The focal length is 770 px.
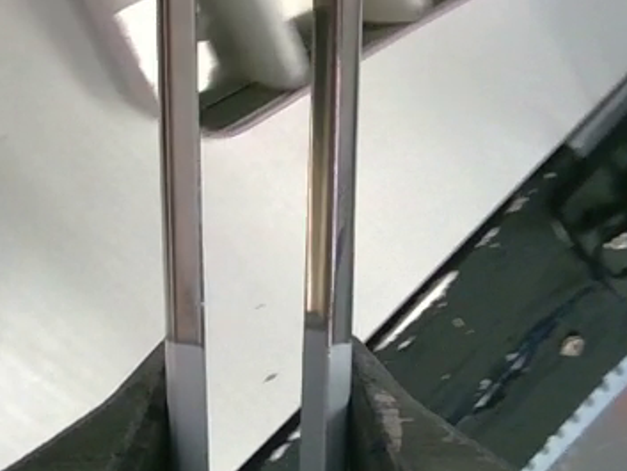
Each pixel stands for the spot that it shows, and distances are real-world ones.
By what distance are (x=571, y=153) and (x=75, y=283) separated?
0.221 metres

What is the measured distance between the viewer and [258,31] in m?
0.234

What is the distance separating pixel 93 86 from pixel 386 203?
4.94 inches

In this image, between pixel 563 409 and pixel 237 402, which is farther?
pixel 563 409

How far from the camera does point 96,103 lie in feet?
0.857

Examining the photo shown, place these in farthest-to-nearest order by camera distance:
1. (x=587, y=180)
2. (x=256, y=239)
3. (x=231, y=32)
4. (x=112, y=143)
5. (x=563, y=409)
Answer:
(x=563, y=409) → (x=587, y=180) → (x=256, y=239) → (x=112, y=143) → (x=231, y=32)

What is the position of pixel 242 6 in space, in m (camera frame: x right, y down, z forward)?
(-0.022, -0.069, 0.232)

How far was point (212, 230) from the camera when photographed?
289 millimetres

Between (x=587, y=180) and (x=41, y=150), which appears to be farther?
(x=587, y=180)

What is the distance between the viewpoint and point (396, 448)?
3.53 inches

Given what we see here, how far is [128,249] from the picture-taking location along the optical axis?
278 mm

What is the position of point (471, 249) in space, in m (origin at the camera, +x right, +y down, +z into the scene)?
(0.068, 0.006, 0.341)

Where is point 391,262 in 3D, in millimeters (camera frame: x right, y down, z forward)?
(32, 11, 325)

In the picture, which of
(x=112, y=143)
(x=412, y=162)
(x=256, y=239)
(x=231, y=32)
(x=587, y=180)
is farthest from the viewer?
(x=587, y=180)

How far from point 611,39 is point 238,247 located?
189mm

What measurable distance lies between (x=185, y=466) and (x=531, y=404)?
29.6cm

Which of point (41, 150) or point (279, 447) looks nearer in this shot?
point (41, 150)

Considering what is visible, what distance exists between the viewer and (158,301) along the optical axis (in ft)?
0.944

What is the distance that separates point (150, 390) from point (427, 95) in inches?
8.97

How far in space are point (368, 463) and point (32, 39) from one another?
206mm

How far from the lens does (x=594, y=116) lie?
35.0 centimetres

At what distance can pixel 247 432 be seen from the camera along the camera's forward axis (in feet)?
1.043

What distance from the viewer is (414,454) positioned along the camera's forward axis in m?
0.088
